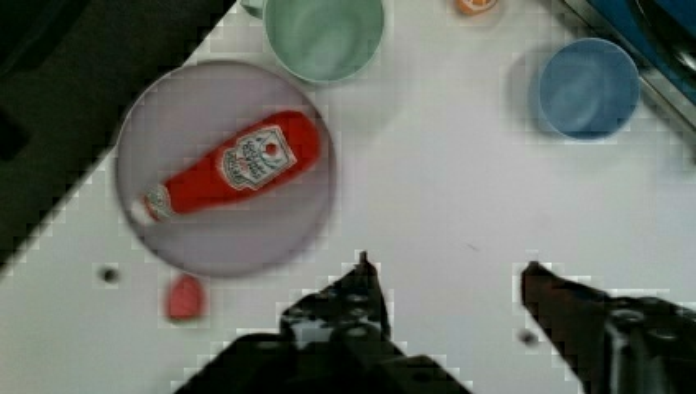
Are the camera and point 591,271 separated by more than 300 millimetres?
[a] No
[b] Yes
b
